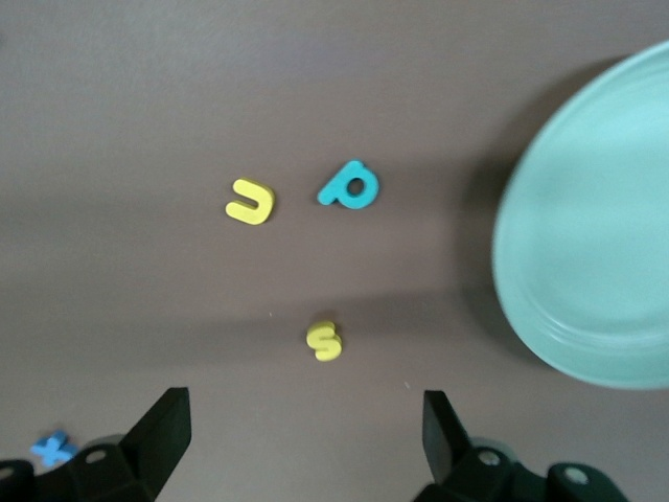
1. I want to know how far the spot at pixel (335, 296) is from the camera. [inches] Tell me briefly.
Roughly 10 inches.
2. Distance from the spot at pixel (335, 296) to the spot at pixel (514, 478)? [inches] Answer in a sentence.
I get 7 inches.
3. Using depth, how far is the spot at pixel (369, 326) from the spot at pixel (150, 261)? [inches] Answer in a sentence.
I get 6 inches.
4. does the camera sit more than 20 inches from the spot at pixel (369, 326)
Return a boolean.
False
5. what depth is the spot at pixel (647, 158) at
[inches] Answer in a sentence.
The camera is 9 inches from the spot at pixel (647, 158).
6. How far does the spot at pixel (63, 411) lie from the point of view of this shot? [inches] Answer in a sentence.
It's about 12 inches away.
7. What's the range from the camera to the spot at pixel (522, 466)? [inches] Tell me briefly.
About 4 inches.
8. From where this photo was taken, how far away is the spot at pixel (514, 478)? [inches] Answer in a sentence.
That's 4 inches.
